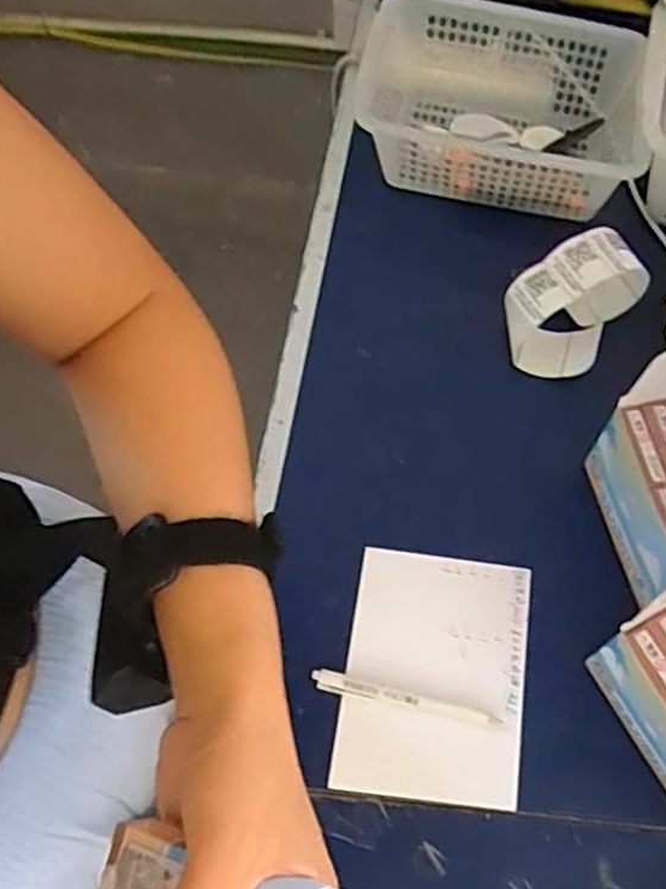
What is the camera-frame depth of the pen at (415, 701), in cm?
50.6
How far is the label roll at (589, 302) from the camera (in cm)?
62.4
